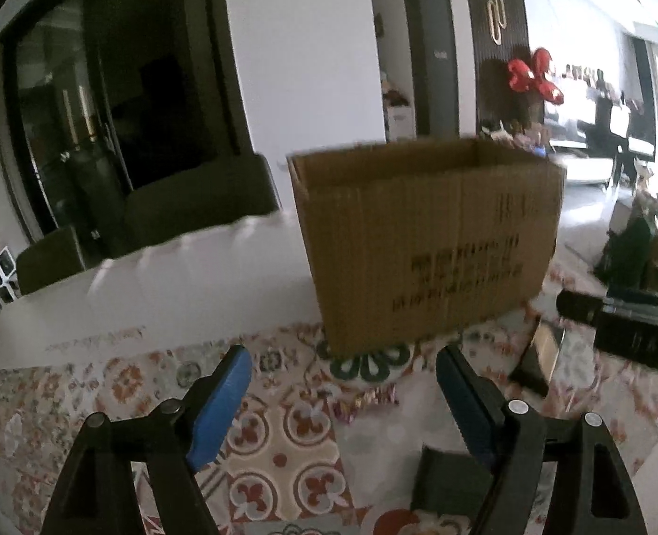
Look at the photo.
Tell me the distance from the viewpoint to point (269, 145). Report lengths in cm. Return JSON.
Answer: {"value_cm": 114.7}
Distance of point (112, 179) from the lens, in cm? Return JSON.
Answer: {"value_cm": 113.6}
How far is point (493, 445) away from point (452, 259), in cm? Return JSON.
Answer: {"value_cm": 15.9}
I need to know if point (199, 74) is closer than 200 cm to the camera. Return JSON.
Answer: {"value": true}
